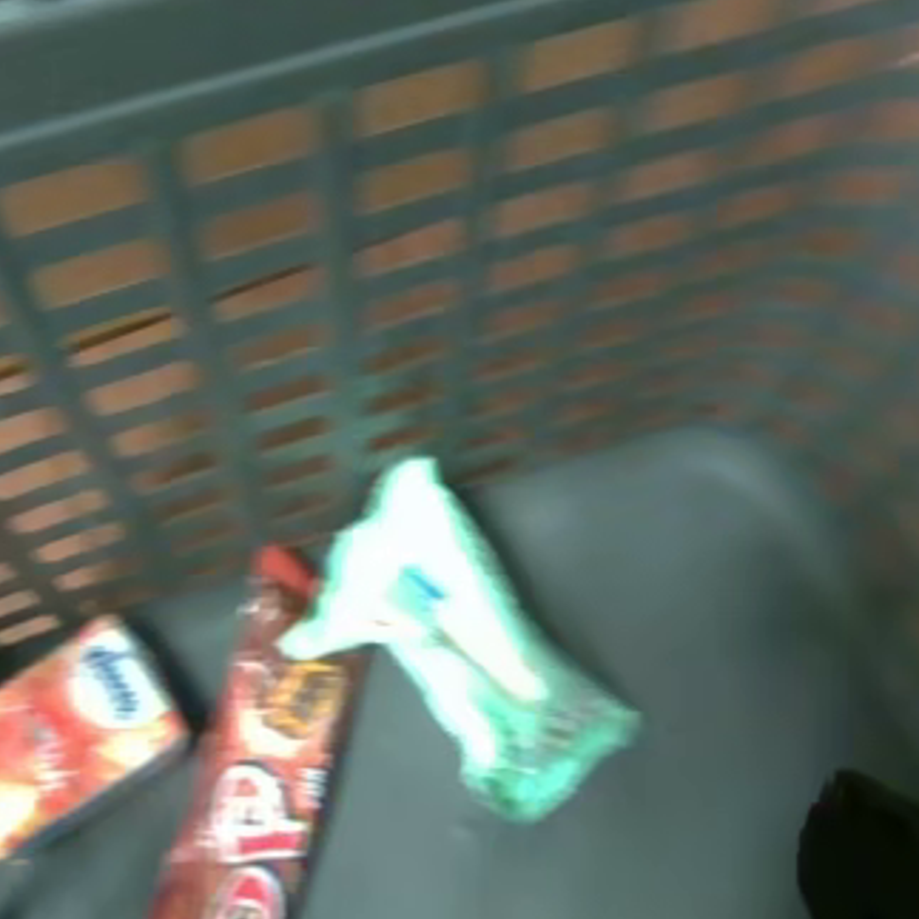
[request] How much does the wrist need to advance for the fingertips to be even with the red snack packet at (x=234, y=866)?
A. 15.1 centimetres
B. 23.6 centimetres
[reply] A
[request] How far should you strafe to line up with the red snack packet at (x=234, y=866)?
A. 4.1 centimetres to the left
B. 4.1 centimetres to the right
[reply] A
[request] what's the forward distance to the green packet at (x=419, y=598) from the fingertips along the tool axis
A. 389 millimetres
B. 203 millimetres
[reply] B
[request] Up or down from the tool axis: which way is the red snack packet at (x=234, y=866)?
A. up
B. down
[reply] B
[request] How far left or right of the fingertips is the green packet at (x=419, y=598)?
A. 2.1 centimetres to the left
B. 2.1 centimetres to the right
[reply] B
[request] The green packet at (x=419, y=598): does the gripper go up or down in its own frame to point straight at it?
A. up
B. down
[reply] B
